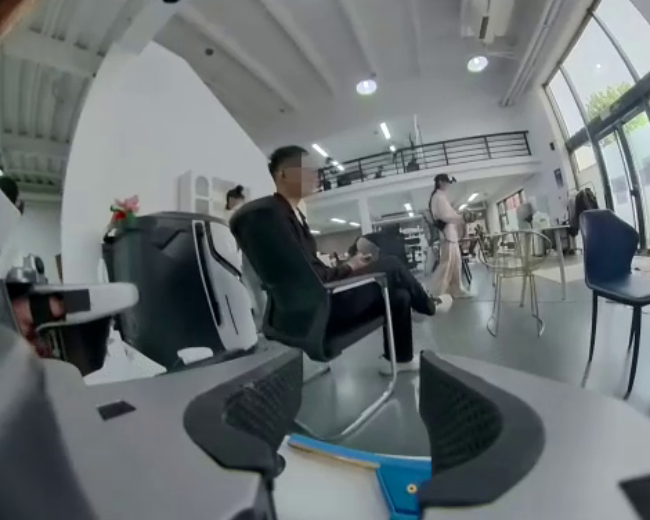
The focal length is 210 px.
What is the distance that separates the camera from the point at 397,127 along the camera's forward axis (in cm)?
552.8

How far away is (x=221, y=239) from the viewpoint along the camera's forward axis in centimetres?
124.2

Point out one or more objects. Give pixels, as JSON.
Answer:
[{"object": "blue squeegee", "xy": [403, 490]}]

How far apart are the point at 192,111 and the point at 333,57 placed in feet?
13.93

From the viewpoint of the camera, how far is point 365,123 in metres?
5.61

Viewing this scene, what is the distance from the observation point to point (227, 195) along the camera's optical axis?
2.70m

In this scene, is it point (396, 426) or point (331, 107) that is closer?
point (396, 426)

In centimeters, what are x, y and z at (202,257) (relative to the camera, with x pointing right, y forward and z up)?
(-68.1, 110.8, 0.6)

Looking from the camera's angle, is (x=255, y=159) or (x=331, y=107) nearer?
(x=255, y=159)

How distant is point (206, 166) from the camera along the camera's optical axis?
2601 mm

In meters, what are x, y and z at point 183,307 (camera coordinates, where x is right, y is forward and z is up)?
(-0.729, 0.989, -0.247)

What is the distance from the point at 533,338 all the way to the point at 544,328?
0.21 meters

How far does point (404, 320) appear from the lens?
100.5cm

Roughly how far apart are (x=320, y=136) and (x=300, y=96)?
1437 millimetres

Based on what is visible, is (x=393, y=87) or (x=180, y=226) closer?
(x=180, y=226)

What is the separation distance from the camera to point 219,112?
2731 millimetres

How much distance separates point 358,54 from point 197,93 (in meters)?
4.32

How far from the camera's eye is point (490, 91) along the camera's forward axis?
4.01 metres
